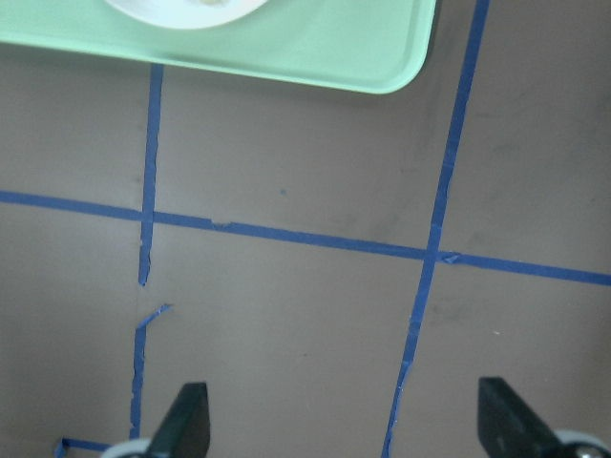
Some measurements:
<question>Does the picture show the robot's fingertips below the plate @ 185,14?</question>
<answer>yes</answer>
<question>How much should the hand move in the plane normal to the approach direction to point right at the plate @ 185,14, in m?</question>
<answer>0.104 m to the left, then 0.199 m up</answer>
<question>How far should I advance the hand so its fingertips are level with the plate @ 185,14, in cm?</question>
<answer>about 18.7 cm</answer>
